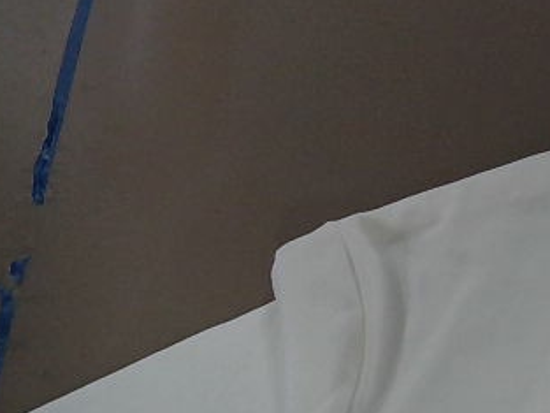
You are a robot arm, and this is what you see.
Q1. In this picture, how far from the camera is point <296, 215>? Roughly is fine.
A1. The depth is 367 mm.

Q2. How far back from the lens is point <403, 229>? Roughly is fine.
A2. The depth is 343 mm.

Q3. Which one is farther, camera-wise: point <57, 159> or point <529, 7>?
A3. Point <57, 159> is further away.

Q4. Estimate depth: point <347, 406>. Roughly is fine.
A4. Somewhere near 331 mm.

Q5. How far is point <113, 405> from where the picture was taken? Roughly is fine.
A5. It's 376 mm away.

Q6. Is the separation between point <308, 58> and the camera under 780 mm? Return a boolean.
A6. True

Q7. Measure the straight-line distance from point <296, 215> to point <529, 7>. Roughly is fine.
A7. Roughly 135 mm.

